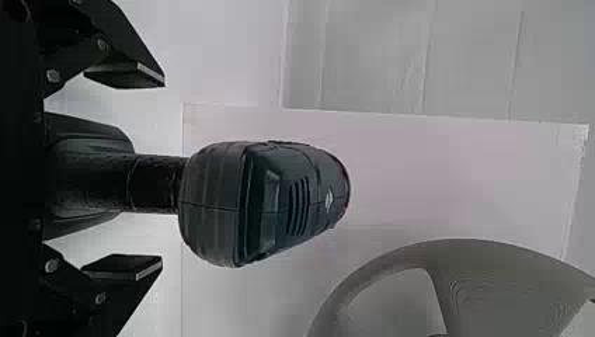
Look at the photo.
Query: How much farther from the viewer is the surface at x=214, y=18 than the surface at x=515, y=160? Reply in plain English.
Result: The gap is 10 centimetres.
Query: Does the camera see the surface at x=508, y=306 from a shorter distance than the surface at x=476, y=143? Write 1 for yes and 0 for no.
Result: 1
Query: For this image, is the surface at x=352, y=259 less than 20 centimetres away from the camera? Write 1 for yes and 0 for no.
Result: 0
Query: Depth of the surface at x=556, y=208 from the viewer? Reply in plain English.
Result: Around 29 centimetres.
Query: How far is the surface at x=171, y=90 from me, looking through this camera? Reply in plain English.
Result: Its depth is about 31 centimetres.
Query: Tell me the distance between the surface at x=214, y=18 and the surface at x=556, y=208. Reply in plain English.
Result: About 45 centimetres apart.
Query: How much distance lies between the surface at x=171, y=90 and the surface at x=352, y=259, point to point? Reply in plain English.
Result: ~26 centimetres
